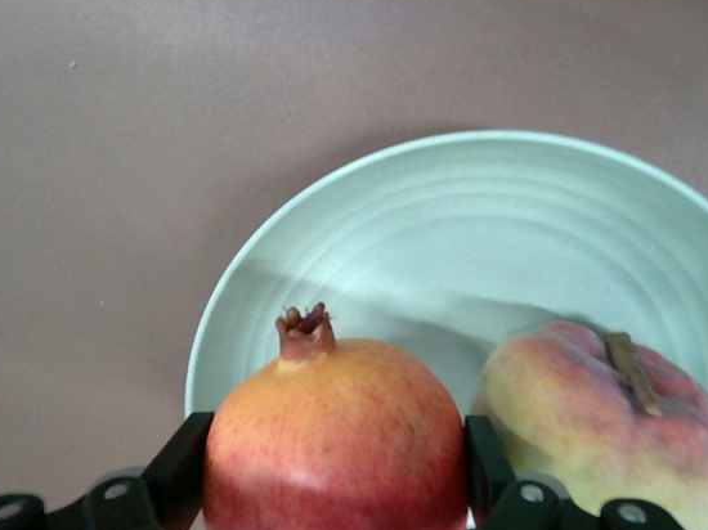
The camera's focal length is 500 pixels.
In the actual world, the surface at (300, 306) is how far from the yellow-pink peach at (604, 438)? Tell me briefly. -> My estimate is 11.3 centimeters.
Distance, the pale mint-green ringed plate at (386, 237) to the surface at (597, 35)? Tell me briefly. -> My estimate is 10.3 centimeters.
Please compare the pale mint-green ringed plate at (386, 237) and the yellow-pink peach at (604, 438) and say which is nearer to the camera. Tell me briefly. -> The yellow-pink peach is the nearer one.
How far is the surface at (300, 306) from me, looking through this camera? Tell me briefly. -> Looks like 19.6 centimeters.
How much distance separates the camera from the surface at (18, 497)? Tell me briefly. -> 11.2 centimeters or so.
